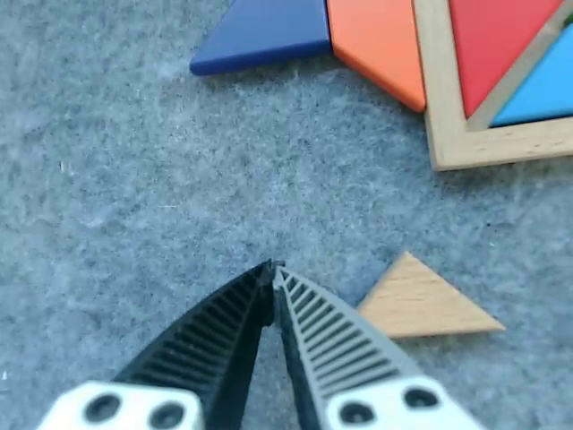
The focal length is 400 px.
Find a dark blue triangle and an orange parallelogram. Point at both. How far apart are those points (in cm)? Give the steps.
Dark blue triangle: at (260, 31), depth ≈ 12.6 cm
Orange parallelogram: at (372, 31), depth ≈ 12.0 cm
Difference across the image ≈ 3.4 cm
Depth difference = 12.6 − 12.0 = 0.6 cm
Distance = √(difference across the image² + depth difference²) = √(3.4² + 0.6²) = 3.5 cm
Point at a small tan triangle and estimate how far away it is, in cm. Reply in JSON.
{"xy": [410, 304], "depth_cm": 11.5}
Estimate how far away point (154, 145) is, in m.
0.14
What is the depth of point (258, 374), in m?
0.13
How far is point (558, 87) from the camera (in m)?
0.11
